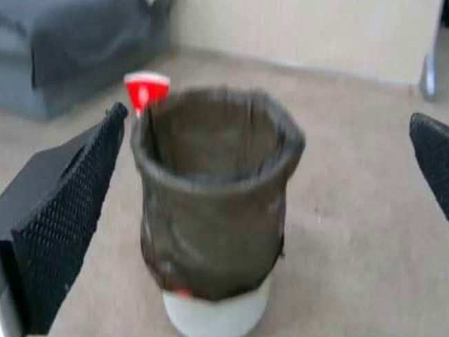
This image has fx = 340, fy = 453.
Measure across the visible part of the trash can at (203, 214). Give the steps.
Real size ~ 21.4 cm
Opposite edges: (142, 221), (285, 207)
Size in the image = sqrt((285 - 142)**2 + (221 - 207)**2) = 144 px
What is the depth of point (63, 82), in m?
1.088
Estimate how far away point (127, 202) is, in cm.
80.9
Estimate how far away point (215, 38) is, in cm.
165.4
